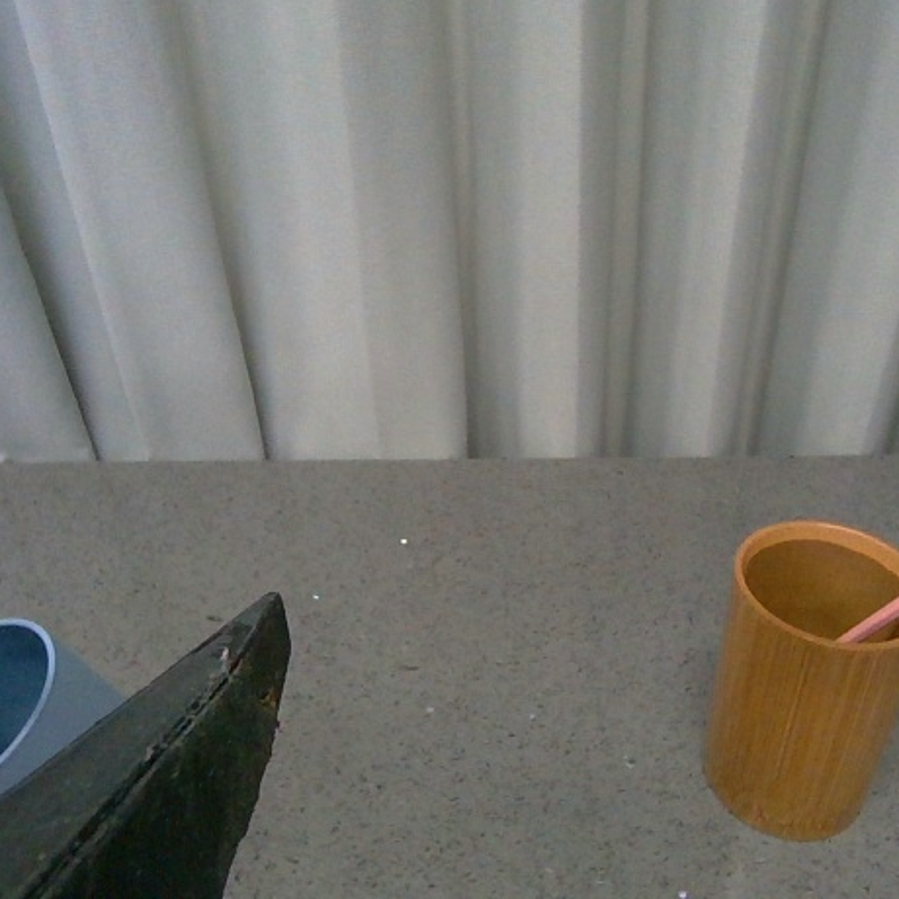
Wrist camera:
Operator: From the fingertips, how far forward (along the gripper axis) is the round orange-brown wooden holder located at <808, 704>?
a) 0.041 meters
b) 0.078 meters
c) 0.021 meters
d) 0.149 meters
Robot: d
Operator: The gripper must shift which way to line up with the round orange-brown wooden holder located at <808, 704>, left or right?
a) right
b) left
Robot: a
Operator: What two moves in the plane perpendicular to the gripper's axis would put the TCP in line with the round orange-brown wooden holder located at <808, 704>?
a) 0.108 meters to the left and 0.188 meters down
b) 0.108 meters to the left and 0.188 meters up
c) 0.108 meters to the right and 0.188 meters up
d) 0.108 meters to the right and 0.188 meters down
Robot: d
